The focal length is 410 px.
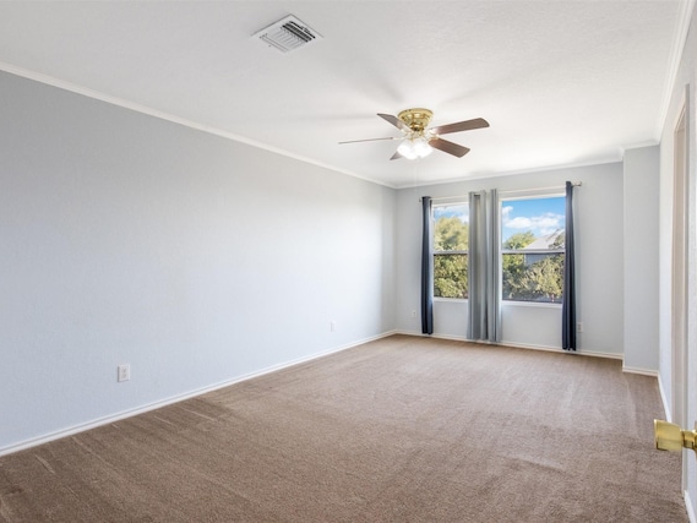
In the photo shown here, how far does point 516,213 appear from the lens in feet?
19.1

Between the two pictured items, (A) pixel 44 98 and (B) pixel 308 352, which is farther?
(B) pixel 308 352

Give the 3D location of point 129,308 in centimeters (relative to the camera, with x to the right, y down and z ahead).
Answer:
(-174, 37, 330)

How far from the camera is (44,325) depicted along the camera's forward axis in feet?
9.29

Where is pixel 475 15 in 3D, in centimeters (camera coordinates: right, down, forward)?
(65, -126, 209)

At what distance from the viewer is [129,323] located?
330cm

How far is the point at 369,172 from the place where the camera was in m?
5.75

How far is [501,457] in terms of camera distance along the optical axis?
2.55 meters

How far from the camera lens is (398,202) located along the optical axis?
22.3 ft

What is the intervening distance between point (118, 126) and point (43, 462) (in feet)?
7.84

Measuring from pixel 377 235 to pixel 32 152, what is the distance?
443cm

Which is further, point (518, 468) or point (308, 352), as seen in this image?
point (308, 352)

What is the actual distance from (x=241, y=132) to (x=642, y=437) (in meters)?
4.16

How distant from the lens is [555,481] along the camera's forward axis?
226 centimetres

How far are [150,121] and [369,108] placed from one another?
183cm

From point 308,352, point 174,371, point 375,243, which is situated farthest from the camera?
point 375,243

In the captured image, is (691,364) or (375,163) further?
(375,163)

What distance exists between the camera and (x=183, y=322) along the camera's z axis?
3.67m

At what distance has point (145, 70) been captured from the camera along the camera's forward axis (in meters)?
2.75

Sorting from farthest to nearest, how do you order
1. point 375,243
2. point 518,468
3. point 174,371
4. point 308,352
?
1. point 375,243
2. point 308,352
3. point 174,371
4. point 518,468

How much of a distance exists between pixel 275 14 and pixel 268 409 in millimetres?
2807

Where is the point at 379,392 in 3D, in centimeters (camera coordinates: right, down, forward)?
(29, 122, 380)

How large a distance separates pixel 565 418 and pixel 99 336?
11.9 ft
